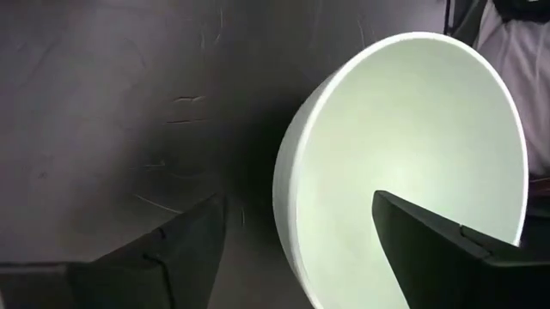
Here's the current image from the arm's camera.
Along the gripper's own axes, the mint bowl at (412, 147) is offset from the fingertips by 3.0 in right, 0.1 in up and 2.8 in forward.
